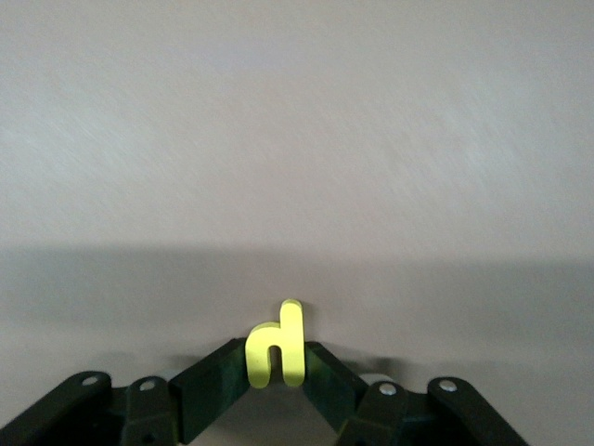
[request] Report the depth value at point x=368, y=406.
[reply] 0.102 meters
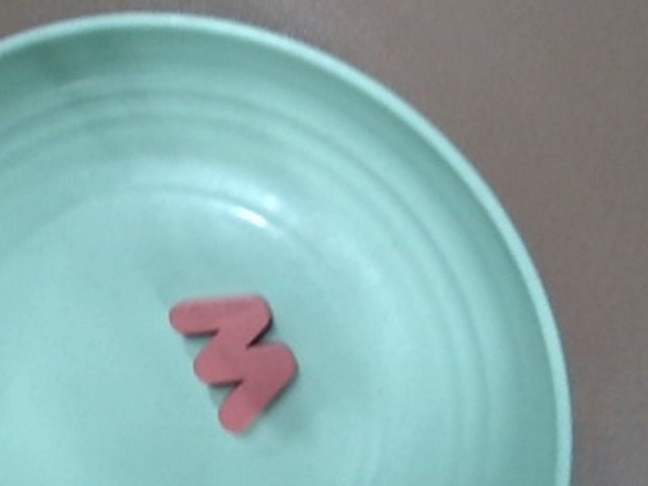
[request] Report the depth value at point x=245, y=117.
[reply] 0.190 meters
